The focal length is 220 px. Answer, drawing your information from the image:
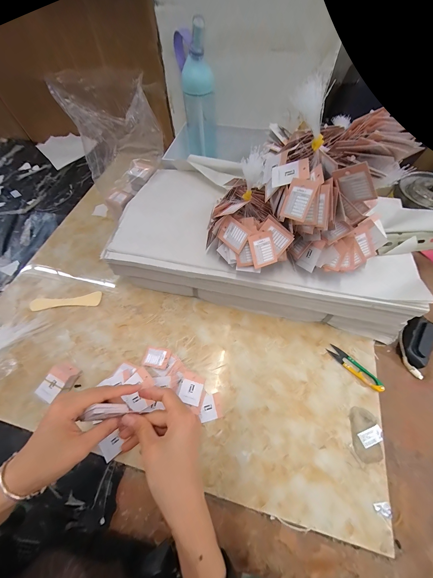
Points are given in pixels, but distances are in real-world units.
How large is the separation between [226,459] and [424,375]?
0.393 m

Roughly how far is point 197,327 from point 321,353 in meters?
0.247

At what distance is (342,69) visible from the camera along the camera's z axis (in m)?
0.678

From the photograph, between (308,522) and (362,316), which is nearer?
(308,522)

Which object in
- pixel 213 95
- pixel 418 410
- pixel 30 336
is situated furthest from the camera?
pixel 213 95

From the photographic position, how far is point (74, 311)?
474mm

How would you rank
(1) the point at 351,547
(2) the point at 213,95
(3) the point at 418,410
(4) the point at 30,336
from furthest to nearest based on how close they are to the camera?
(2) the point at 213,95 → (4) the point at 30,336 → (3) the point at 418,410 → (1) the point at 351,547

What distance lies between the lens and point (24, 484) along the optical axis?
214mm

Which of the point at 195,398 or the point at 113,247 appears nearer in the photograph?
the point at 195,398

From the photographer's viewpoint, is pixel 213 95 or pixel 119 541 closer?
pixel 119 541

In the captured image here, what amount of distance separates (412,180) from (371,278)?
0.372m

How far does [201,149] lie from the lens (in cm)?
63.5

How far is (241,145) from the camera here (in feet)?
2.146

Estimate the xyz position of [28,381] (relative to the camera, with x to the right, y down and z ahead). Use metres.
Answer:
(-0.352, 0.172, 0.406)

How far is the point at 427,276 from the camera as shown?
53.1 cm

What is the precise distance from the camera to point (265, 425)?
0.362 meters

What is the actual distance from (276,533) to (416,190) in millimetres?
710

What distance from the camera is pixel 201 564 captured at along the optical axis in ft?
0.626

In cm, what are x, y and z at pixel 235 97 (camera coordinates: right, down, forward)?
(4.9, -48.5, 55.0)

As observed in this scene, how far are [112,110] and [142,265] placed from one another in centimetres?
34.7

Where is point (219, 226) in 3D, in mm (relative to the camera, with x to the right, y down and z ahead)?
(5, -99, 345)

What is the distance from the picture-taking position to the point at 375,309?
0.355m

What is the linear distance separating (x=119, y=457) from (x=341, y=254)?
1.532ft
